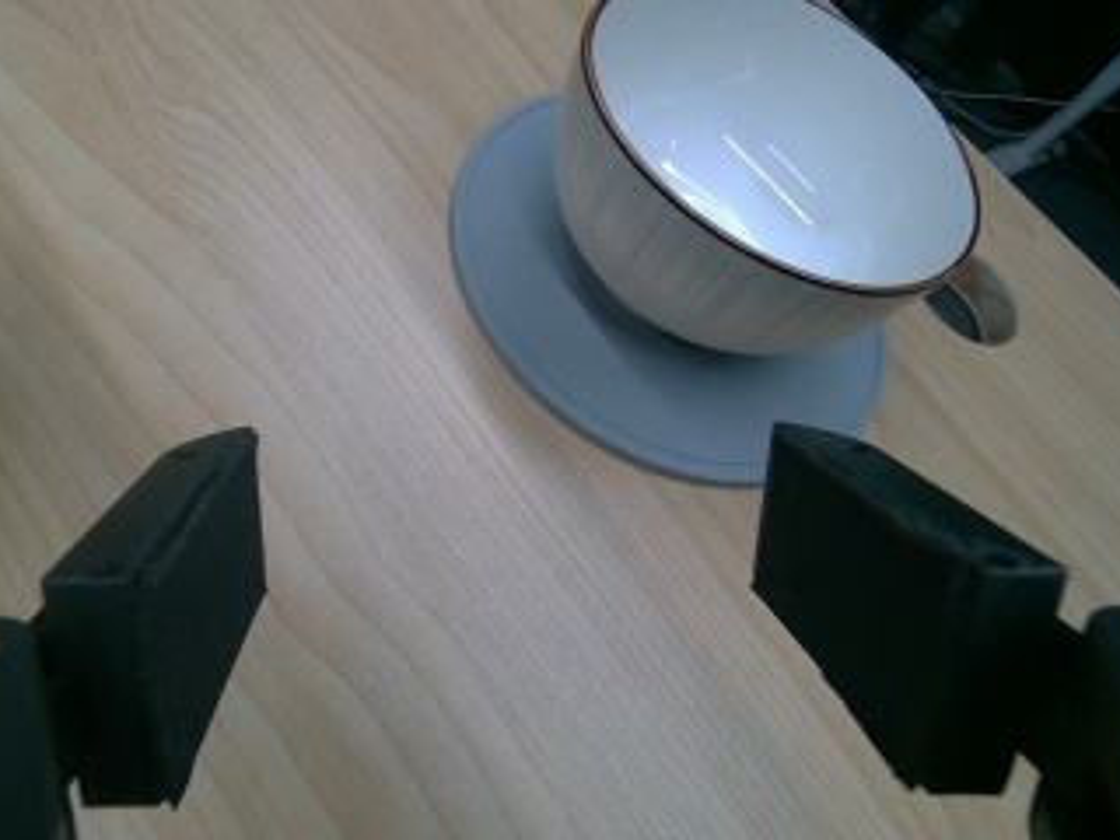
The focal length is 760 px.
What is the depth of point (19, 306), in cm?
19.2
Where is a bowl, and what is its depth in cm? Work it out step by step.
Location: (747, 103)
Endpoints: (558, 176), (971, 176)
Span in pixels = 971 - 558 = 413 px
Real span ≈ 11.7 cm
Distance from the camera = focal length · real span / span in pixels = 760 · 11.7 / 413 = 21.5 cm
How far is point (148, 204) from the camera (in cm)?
21.6
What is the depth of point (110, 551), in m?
0.069
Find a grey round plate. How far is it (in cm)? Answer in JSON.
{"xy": [677, 404], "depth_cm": 23.1}
